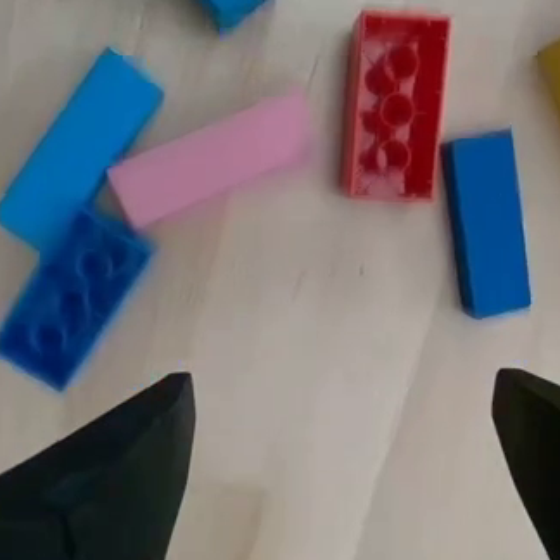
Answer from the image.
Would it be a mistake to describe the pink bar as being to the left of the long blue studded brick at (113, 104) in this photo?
yes

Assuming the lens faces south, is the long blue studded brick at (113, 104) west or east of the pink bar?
east

